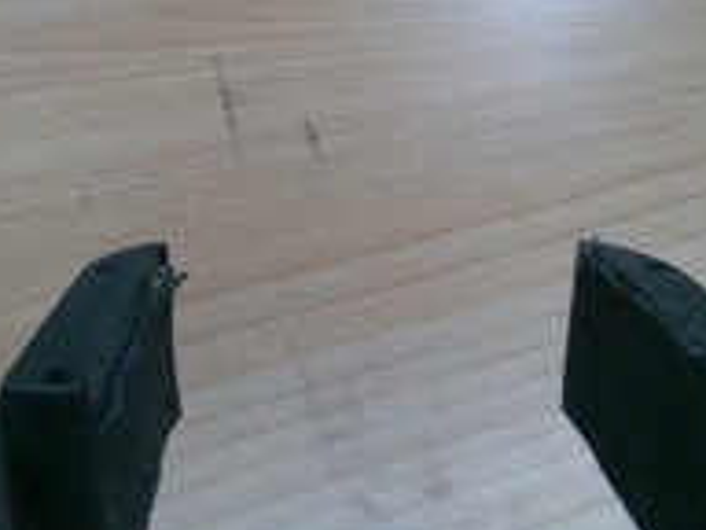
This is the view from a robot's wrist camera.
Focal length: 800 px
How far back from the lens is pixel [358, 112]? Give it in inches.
9.2 in
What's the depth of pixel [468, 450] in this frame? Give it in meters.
0.178 m
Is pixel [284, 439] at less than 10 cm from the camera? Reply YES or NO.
NO
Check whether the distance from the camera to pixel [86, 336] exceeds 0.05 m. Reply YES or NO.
YES
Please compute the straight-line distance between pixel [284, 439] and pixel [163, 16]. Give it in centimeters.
14.8 cm
